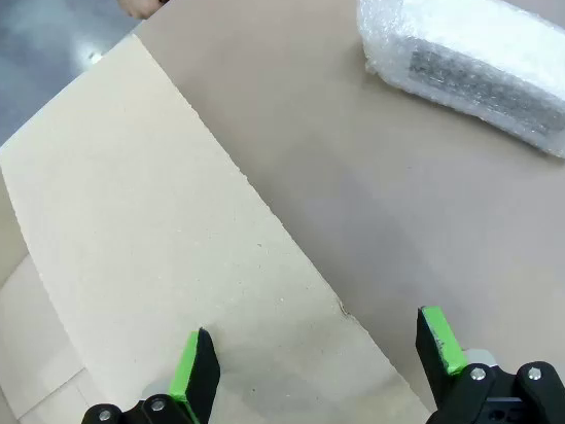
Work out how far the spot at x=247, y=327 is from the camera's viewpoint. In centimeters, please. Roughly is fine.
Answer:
About 13 cm from the camera.
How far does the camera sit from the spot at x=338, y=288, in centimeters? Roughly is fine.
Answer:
I'd say 24 cm.
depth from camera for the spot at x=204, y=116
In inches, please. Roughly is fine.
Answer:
11 in from the camera.
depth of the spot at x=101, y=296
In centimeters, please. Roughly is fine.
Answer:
15 cm or so.
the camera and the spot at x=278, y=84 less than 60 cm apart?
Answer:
Yes
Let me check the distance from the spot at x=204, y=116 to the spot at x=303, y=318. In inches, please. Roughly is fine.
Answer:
8 in
